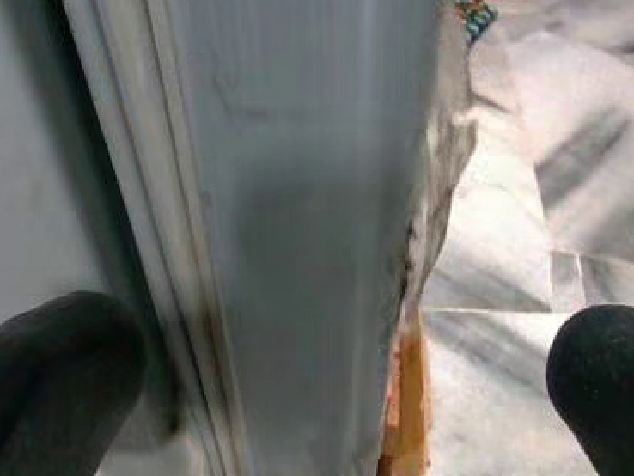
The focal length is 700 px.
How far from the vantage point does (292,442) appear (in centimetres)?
12.4

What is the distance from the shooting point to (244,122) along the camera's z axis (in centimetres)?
7.6

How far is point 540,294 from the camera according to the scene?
3.385 ft

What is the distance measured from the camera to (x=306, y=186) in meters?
0.082

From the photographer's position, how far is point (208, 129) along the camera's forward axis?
7.7 centimetres

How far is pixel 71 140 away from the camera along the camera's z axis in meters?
0.084

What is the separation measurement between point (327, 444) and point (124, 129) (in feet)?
0.238

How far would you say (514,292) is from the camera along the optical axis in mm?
1033

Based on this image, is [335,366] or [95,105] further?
[335,366]

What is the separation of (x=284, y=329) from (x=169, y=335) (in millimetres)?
18

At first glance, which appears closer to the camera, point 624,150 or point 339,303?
point 339,303

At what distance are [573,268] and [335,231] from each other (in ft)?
3.467

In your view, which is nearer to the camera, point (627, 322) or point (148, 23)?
point (148, 23)

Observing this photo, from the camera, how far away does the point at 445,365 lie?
36.94 inches

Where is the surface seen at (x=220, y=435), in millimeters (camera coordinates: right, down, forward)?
(-17, 35, 123)

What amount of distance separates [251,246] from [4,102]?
3.3cm

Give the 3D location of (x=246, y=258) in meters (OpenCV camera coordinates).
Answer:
(-0.009, 0.003, 0.089)

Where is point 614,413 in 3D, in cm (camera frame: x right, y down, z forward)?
(3.7, 2.2, 8.6)

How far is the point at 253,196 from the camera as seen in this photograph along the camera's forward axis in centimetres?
8.2

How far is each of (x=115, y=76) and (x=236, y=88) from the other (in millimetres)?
13

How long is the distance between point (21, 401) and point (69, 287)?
35mm

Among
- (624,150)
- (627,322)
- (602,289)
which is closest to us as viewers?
(627,322)

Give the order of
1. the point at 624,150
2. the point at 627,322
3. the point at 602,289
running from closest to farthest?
the point at 627,322 < the point at 602,289 < the point at 624,150
